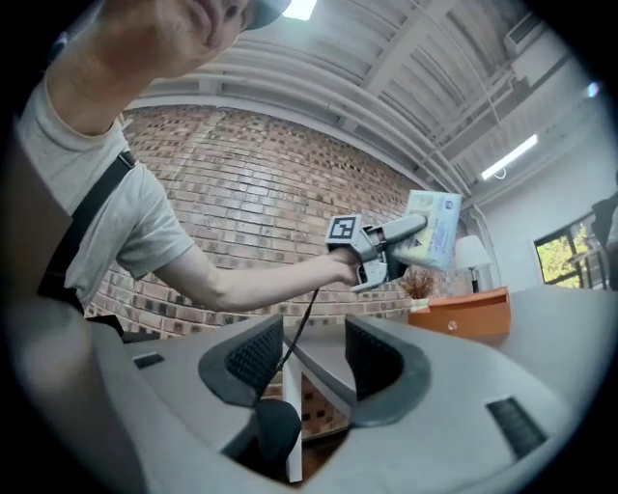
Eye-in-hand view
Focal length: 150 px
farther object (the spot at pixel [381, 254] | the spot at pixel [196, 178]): spot at pixel [196, 178]
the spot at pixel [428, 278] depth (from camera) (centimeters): 68.1
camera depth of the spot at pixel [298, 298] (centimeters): 62.4
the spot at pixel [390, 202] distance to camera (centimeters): 120.8
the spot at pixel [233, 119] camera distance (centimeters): 87.0
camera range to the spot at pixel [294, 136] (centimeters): 103.3
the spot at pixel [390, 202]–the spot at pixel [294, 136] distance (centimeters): 101.7
